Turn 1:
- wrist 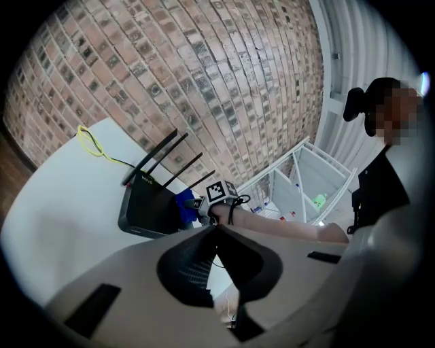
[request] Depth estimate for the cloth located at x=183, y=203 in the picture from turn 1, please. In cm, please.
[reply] 37.0 cm
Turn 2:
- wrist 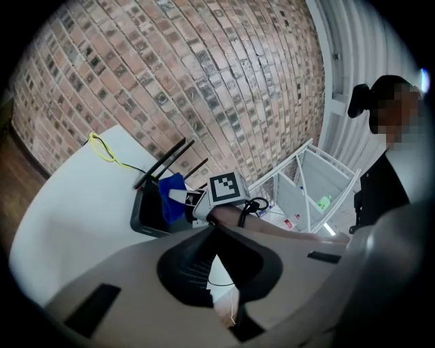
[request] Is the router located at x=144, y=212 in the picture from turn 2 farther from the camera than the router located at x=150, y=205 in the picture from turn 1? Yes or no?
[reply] No
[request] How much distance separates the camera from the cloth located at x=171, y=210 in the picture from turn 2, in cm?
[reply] 23.8 cm
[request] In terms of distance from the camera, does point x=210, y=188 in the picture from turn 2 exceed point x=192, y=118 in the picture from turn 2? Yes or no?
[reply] No
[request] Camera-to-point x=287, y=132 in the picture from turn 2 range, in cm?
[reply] 75.8 cm
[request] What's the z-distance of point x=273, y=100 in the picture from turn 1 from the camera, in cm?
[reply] 54.3 cm
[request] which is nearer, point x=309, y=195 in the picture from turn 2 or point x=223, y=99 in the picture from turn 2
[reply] Point x=223, y=99 in the picture from turn 2
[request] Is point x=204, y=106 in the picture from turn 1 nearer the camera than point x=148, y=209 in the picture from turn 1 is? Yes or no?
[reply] No
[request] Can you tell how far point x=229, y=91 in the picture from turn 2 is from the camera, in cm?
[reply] 43.3 cm
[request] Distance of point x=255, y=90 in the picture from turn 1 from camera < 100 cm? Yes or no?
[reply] Yes
